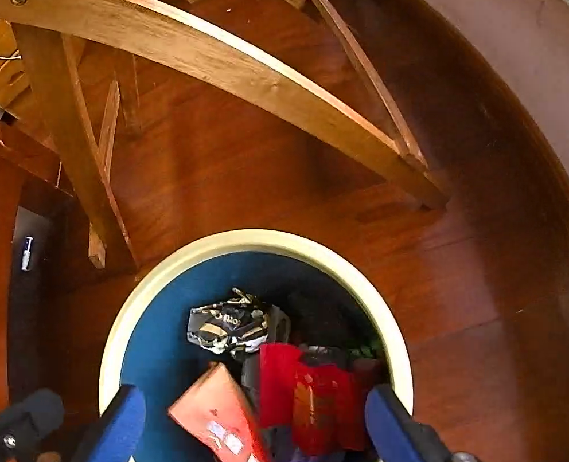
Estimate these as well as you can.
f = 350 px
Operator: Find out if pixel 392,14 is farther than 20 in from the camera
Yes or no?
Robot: Yes.
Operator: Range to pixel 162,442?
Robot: 25.7 cm.
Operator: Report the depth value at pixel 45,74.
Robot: 19.6 cm.
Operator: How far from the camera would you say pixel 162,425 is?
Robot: 27.3 cm.
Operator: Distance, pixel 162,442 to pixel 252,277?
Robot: 17.2 cm.
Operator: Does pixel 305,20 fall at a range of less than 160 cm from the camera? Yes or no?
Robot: Yes.
